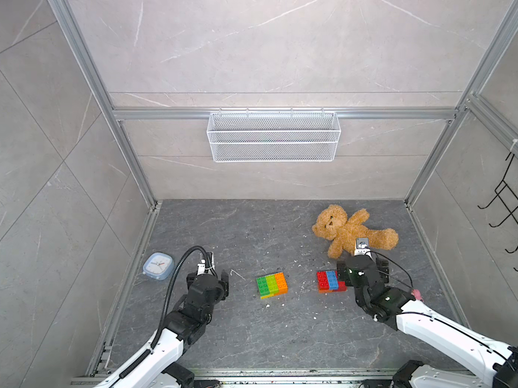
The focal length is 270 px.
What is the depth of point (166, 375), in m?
0.644
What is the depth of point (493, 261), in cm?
83.2
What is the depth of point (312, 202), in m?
1.239
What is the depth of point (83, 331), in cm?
78.8
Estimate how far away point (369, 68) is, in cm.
83.8
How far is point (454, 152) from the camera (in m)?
0.996
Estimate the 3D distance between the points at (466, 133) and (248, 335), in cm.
100.5
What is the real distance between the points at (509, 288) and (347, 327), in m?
0.470
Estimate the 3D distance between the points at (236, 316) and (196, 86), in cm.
76.3
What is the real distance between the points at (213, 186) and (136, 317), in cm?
58.4
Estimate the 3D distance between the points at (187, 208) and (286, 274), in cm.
54.3
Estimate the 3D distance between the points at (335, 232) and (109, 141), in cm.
88.6
